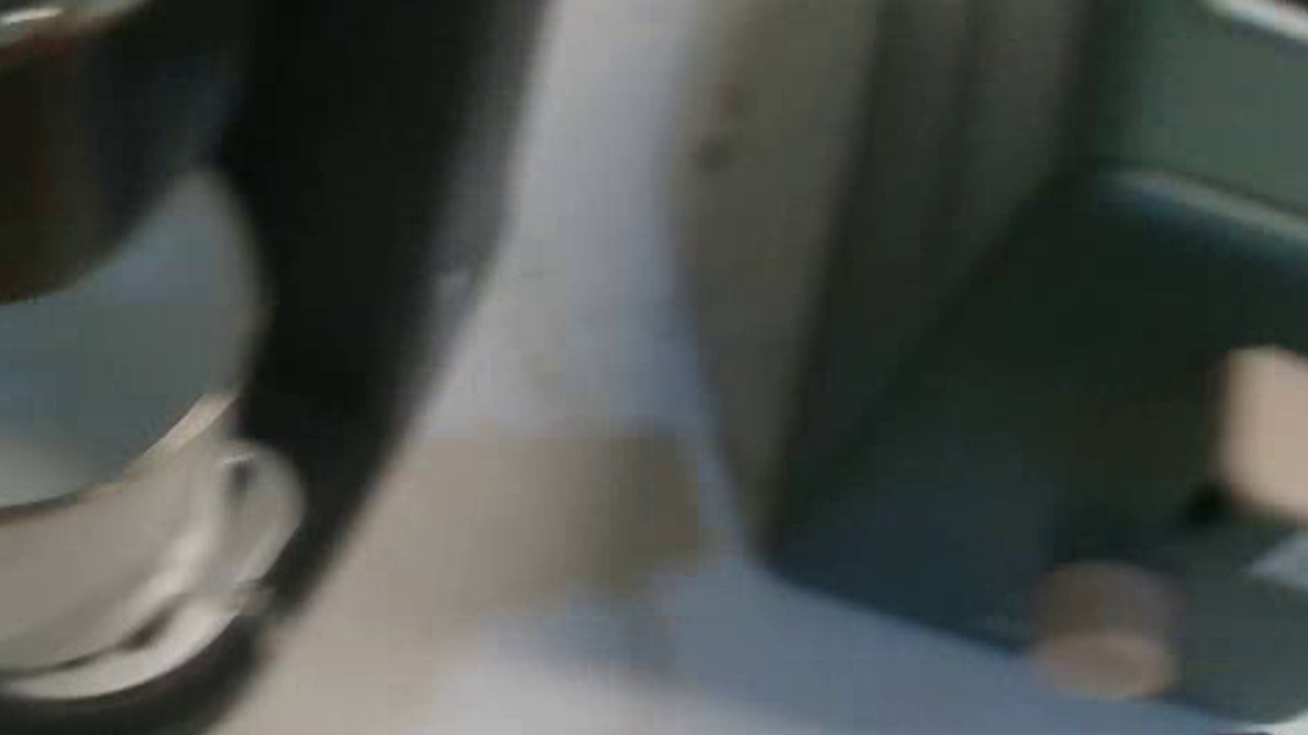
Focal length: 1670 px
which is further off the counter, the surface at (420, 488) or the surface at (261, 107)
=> surface at (261, 107)
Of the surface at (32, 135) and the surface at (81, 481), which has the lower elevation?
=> surface at (81, 481)
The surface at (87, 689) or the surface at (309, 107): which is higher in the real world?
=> surface at (309, 107)
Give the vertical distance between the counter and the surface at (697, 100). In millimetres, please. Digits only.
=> 0
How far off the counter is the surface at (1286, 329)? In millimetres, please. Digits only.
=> 138
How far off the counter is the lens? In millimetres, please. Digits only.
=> 339
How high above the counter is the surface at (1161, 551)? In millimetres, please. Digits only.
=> 67
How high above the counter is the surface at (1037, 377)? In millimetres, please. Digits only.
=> 107
